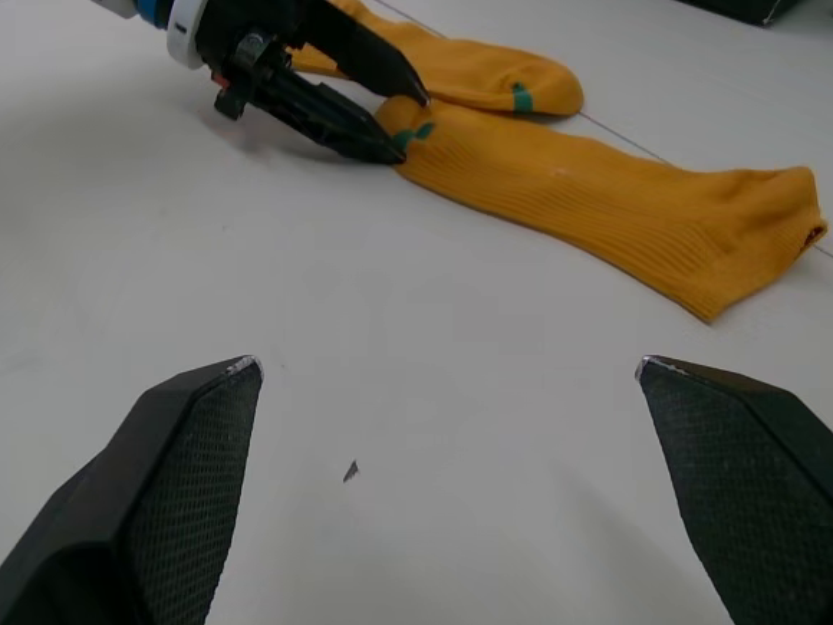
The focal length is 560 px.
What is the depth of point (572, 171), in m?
0.264
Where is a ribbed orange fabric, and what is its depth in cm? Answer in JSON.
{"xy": [704, 239], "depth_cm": 23.8}
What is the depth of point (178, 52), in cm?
24.7
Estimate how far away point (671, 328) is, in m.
0.212
